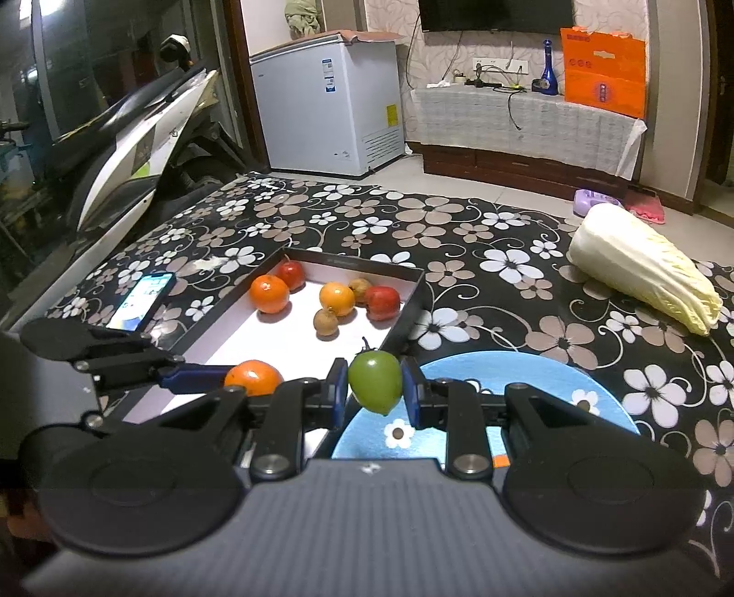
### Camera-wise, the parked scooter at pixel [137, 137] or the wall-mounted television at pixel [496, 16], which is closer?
The parked scooter.

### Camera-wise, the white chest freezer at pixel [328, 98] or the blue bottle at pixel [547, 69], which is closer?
The blue bottle.

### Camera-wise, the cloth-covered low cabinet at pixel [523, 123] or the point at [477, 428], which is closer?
The point at [477, 428].

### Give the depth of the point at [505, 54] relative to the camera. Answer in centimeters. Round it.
156 centimeters.

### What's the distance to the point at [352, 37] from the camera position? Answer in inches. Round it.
56 inches.

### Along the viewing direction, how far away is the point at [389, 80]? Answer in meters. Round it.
1.86 meters.

